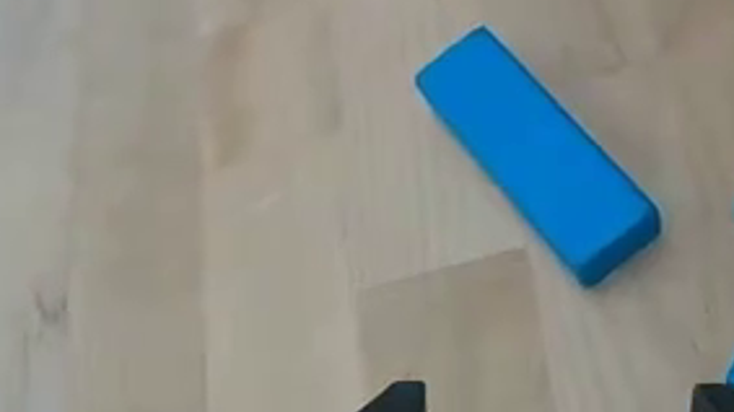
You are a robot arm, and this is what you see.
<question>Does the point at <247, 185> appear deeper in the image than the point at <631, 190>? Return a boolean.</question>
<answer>True</answer>
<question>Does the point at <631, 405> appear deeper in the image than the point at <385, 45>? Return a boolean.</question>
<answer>False</answer>
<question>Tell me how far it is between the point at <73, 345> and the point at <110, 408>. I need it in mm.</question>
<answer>25 mm.</answer>
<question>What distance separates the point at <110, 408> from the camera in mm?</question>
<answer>245 mm.</answer>
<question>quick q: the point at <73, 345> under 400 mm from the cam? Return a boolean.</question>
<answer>True</answer>
